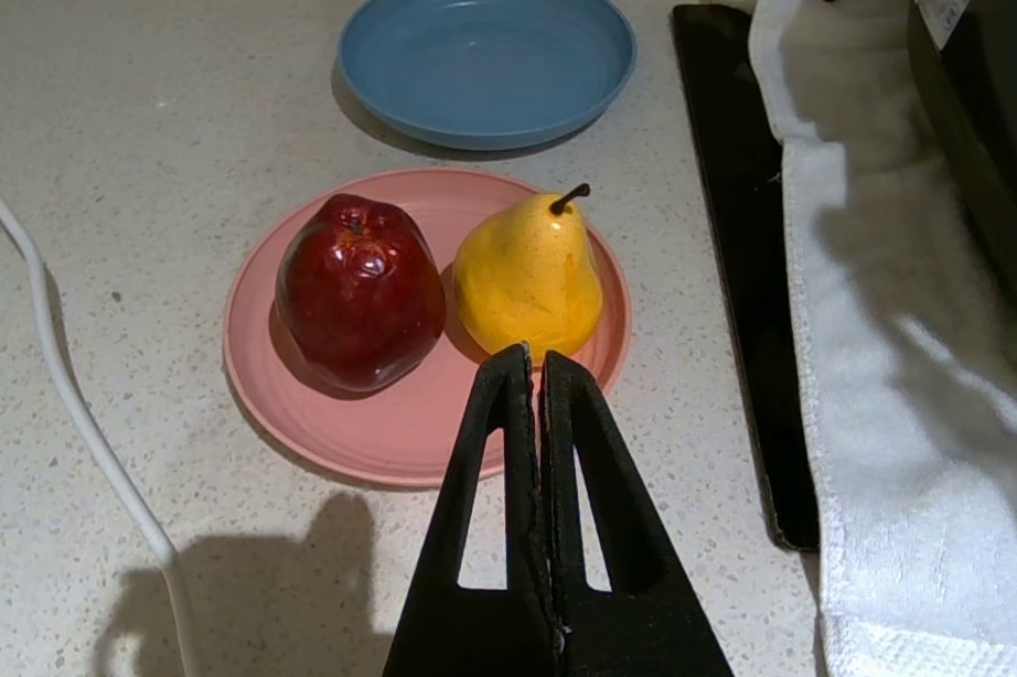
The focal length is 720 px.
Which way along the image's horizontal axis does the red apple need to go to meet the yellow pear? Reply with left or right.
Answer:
right
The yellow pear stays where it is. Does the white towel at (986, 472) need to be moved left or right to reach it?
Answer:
left
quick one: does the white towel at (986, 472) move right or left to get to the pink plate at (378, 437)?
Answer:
left
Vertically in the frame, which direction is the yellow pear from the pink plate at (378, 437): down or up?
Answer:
up
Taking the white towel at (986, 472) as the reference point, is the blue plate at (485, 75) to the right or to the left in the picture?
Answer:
left
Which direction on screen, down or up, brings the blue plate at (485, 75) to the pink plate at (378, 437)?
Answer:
down
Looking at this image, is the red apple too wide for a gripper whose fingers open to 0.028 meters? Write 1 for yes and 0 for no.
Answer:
1
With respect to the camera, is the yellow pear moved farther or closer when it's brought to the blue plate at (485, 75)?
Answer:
farther
